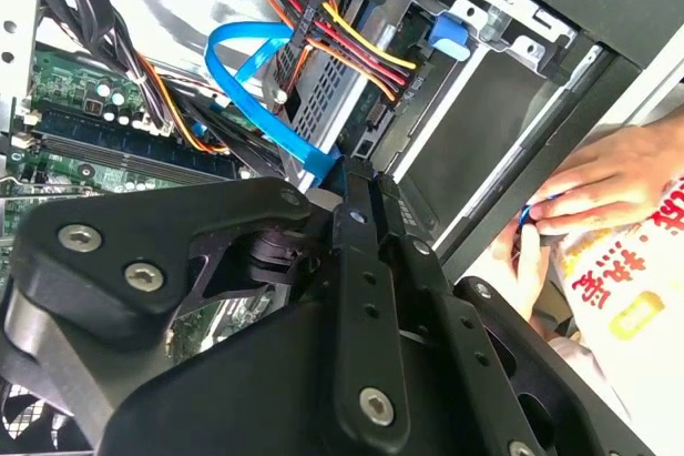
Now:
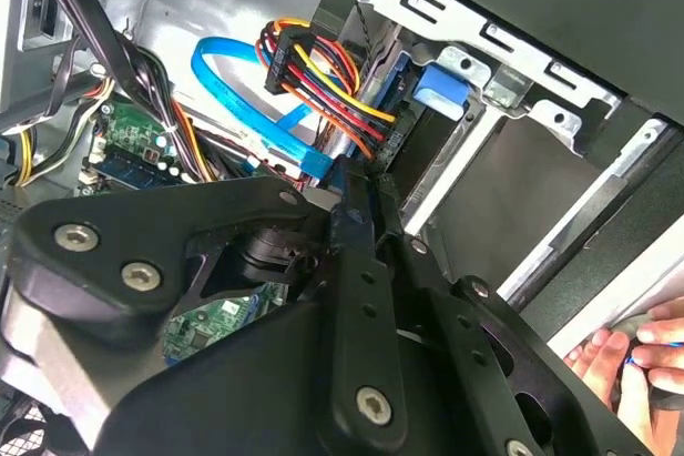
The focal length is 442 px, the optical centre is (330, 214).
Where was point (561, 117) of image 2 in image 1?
[531, 47]
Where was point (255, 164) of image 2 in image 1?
[223, 104]
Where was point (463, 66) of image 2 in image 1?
[469, 13]
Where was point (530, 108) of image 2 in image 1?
[509, 42]
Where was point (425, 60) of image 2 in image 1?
[437, 10]
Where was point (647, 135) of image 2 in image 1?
[590, 58]
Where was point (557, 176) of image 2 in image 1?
[506, 88]
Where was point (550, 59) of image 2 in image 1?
[537, 7]
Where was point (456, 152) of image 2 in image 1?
[453, 82]
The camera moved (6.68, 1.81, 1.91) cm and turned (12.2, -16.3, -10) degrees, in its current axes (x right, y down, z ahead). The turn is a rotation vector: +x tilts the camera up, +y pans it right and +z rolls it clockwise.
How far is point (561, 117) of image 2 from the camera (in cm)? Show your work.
Match in image 1: (531, 47)
Lens distortion: small
Corrected for the turn = (531, 47) rotated by (-12.2, 16.3, 10) degrees = (717, 180)
Shift in x = 717 - 561 = 156 px
Pixels from centre = 717 - 330 = 387 px
Depth = (focal length * move right - pixels from centre * move ahead) / shift = (442 * 6.68 - 387 * 1.91) / 156 = (2952.56 - 739.17) / 156 = 2213.39 / 156 = 14.2 cm
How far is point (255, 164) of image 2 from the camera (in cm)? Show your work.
Match in image 1: (223, 104)
Lens distortion: small
Corrected for the turn = (223, 104) rotated by (-12.2, 16.3, 10) degrees = (363, 197)
Shift in x = 363 - 255 = 108 px
Pixels from centre = 363 - 330 = 33 px
Depth = (focal length * move right - pixels from centre * move ahead) / shift = (442 * 6.68 - 33 * 1.91) / 108 = (2952.56 - 63.03) / 108 = 2889.53 / 108 = 26.8 cm
